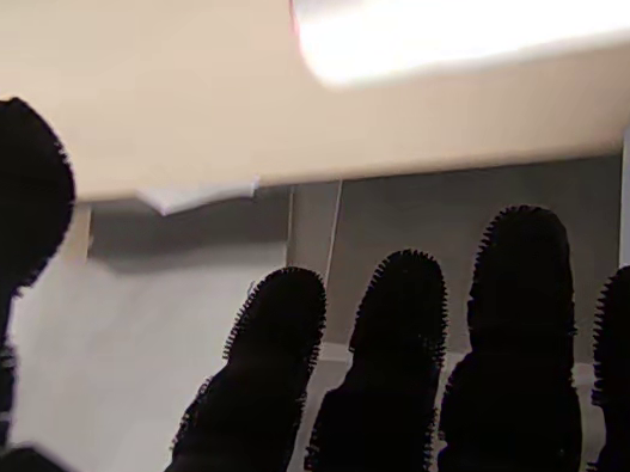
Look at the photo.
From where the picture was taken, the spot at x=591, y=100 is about 33.5 cm away.
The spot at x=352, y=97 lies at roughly 35.0 cm from the camera.
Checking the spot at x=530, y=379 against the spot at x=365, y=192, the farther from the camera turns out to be the spot at x=365, y=192.
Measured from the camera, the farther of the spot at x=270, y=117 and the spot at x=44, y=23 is the spot at x=270, y=117.
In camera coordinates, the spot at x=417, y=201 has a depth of 57.6 cm.
